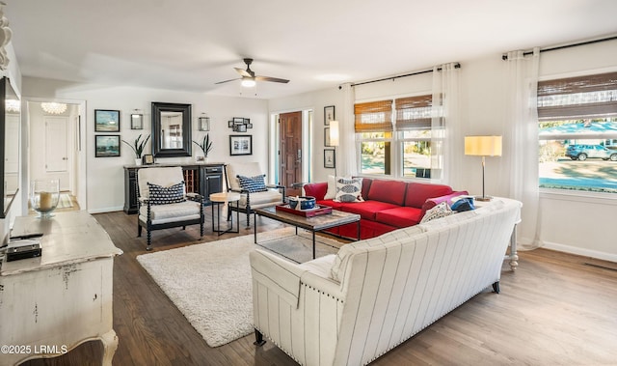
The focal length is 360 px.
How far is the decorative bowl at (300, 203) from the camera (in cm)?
439.5
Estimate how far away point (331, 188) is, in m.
5.668
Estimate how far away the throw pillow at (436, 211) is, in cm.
294.7
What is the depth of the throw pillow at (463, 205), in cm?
291.6
